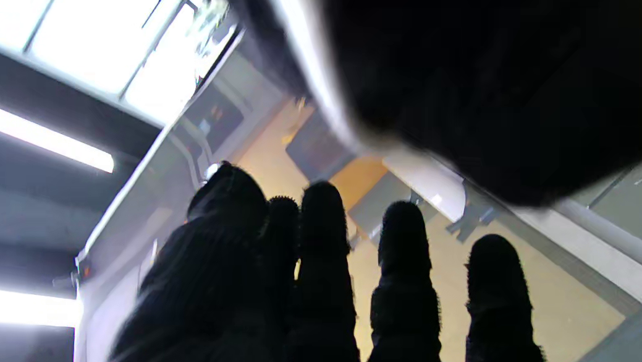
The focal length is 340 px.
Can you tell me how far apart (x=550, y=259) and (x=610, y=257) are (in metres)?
0.04

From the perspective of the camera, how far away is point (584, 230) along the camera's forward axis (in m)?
0.30

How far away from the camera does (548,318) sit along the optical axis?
29.3 cm

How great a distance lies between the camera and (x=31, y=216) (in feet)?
9.38

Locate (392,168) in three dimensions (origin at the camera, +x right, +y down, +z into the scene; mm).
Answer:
(97, -17, 459)

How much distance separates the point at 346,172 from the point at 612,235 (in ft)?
1.03

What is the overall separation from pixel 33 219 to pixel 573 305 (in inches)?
145.42

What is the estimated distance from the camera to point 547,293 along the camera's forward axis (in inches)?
11.85

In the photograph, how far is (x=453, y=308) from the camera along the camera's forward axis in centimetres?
34.5

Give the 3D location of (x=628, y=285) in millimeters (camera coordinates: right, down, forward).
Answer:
(255, 86, 267)

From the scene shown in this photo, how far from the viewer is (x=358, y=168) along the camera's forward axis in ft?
1.62

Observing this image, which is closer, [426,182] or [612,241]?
[612,241]

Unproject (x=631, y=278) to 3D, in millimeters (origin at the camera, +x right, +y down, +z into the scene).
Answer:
(259, 81, 268)

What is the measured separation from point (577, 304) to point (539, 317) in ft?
0.11

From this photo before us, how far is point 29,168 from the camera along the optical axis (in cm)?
288.4

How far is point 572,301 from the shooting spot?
28.7cm

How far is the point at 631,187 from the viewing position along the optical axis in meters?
0.29

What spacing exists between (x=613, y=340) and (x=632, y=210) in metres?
0.11

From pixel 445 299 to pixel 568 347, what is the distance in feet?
0.36

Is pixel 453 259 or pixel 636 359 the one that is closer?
pixel 636 359
